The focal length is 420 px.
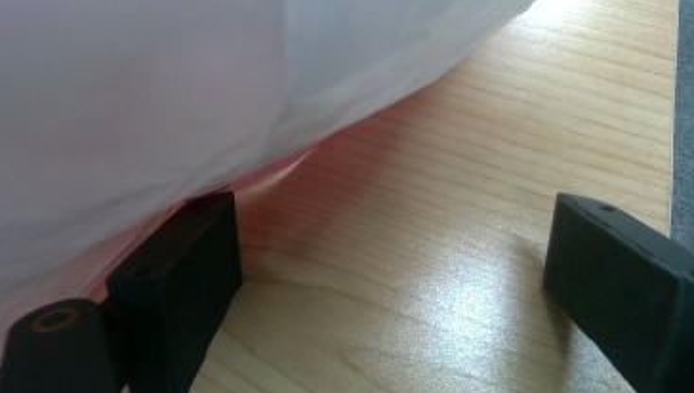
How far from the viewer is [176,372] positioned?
65 millimetres

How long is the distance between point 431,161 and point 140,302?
0.083 m

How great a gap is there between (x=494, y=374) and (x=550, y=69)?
3.89 inches

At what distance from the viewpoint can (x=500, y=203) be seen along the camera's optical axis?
0.112 m

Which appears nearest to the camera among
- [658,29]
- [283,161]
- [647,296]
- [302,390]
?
[647,296]

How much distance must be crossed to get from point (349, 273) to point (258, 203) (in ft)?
0.108

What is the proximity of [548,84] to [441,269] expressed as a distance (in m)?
0.074

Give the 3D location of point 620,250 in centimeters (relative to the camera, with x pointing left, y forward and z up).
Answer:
(-4.5, 6.7, -0.9)

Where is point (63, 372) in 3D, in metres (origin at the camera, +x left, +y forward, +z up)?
(0.034, 0.050, -0.021)

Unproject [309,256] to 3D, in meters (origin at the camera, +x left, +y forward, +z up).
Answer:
(0.009, 0.106, -0.015)

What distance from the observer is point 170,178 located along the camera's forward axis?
0.079 meters

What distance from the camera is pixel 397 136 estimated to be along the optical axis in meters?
0.124

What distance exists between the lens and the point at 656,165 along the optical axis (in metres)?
0.116

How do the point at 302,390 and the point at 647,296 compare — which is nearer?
the point at 647,296

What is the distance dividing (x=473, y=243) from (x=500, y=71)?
63 millimetres

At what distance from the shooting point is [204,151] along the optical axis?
79 millimetres

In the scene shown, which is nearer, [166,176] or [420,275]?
[166,176]

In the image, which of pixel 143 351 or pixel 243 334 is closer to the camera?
pixel 143 351

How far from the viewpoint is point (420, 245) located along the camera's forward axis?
0.350 feet

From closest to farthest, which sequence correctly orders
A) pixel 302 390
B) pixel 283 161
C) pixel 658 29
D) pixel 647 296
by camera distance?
1. pixel 647 296
2. pixel 302 390
3. pixel 283 161
4. pixel 658 29

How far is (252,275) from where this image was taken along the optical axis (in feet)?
0.344

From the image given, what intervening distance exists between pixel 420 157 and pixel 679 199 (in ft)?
3.111

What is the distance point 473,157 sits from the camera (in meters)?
0.119
